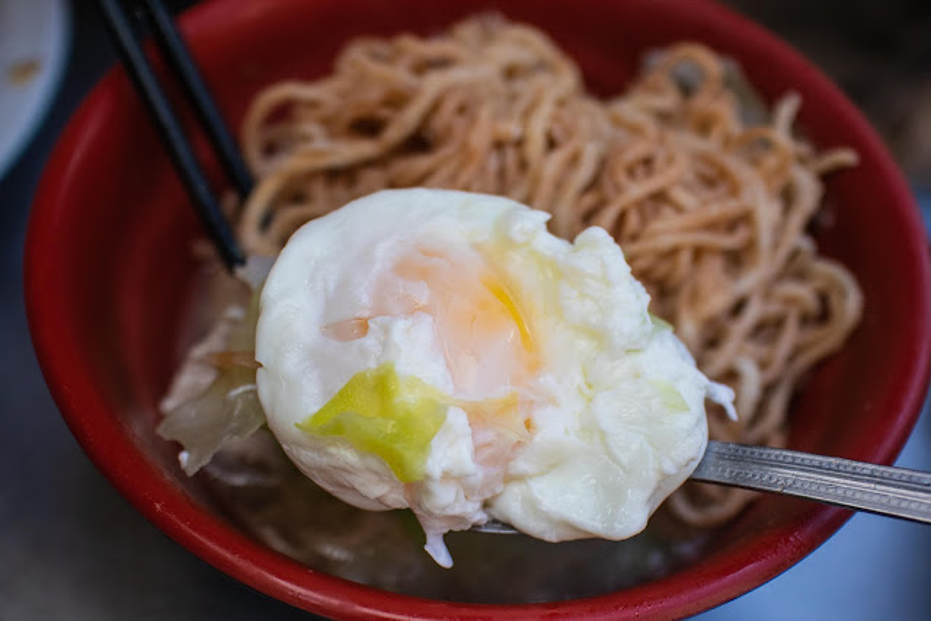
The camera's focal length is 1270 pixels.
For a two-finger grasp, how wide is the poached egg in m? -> 0.061 m
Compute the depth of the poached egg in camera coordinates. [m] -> 0.216 m
